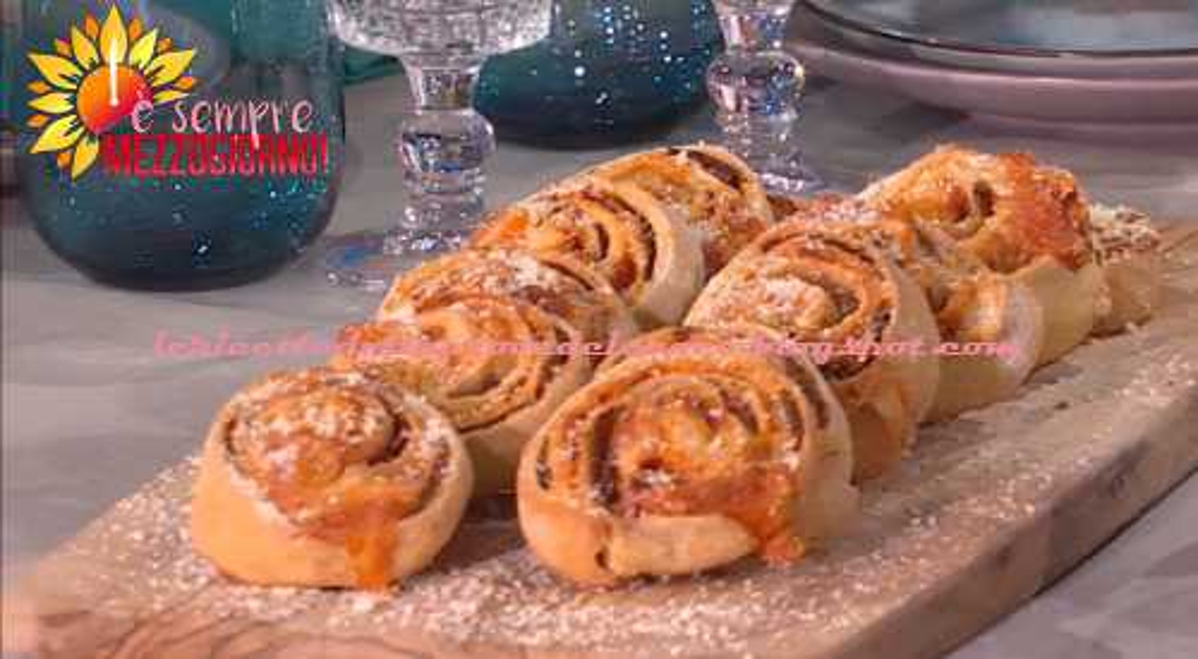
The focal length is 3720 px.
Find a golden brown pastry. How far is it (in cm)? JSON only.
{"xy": [686, 468], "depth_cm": 90.8}
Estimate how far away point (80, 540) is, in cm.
95.0
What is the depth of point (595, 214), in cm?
103.6
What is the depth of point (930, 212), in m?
1.07
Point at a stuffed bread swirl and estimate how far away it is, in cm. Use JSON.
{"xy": [327, 482], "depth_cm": 91.1}
